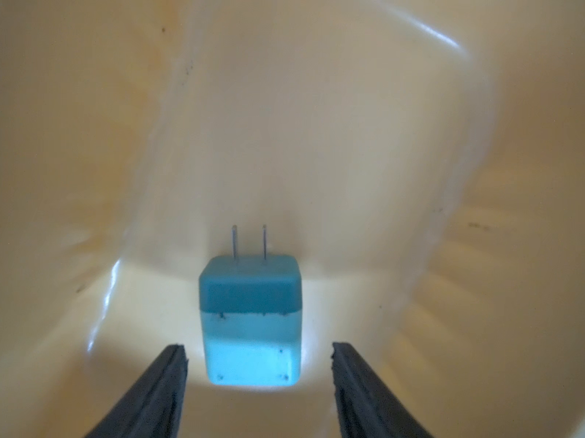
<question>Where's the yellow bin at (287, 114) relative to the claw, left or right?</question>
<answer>right</answer>
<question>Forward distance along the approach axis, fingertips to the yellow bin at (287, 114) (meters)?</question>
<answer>approx. 0.052 meters</answer>
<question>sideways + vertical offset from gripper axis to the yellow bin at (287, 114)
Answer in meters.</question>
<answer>right 0.013 meters, then up 0.077 meters</answer>
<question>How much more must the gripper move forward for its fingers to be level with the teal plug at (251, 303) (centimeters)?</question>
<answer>approx. 0.8 centimeters</answer>
